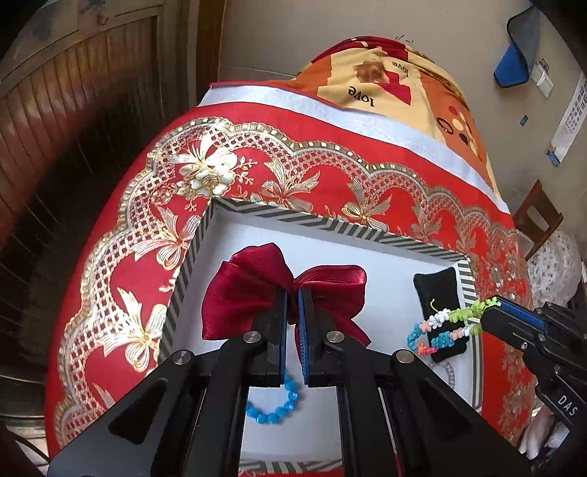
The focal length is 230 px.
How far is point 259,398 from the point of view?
15.2cm

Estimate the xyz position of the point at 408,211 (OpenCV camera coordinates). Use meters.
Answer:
(0.171, -0.042, 0.295)

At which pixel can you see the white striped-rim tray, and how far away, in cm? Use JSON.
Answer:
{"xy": [330, 224], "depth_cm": 22.3}

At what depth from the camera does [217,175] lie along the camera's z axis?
0.264m

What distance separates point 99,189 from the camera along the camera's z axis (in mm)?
298

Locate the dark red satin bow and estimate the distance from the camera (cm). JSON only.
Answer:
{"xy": [260, 281], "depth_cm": 11.8}

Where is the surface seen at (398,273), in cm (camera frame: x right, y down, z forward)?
(12.8, 3.9, 24.4)

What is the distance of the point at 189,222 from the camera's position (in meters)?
0.225

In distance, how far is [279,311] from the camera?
0.315ft

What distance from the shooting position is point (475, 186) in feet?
1.074

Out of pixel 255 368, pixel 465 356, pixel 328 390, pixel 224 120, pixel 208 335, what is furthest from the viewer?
pixel 224 120

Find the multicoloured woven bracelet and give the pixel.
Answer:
[446,327]

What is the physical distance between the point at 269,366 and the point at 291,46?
2.219ft

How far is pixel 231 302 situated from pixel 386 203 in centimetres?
25.2

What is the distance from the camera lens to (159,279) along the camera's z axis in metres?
0.188

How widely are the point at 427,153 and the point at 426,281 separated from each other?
0.738 feet

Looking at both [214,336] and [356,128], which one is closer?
[214,336]

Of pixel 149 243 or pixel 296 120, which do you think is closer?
pixel 149 243

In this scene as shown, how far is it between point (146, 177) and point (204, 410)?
0.926 ft

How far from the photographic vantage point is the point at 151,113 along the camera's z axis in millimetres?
379
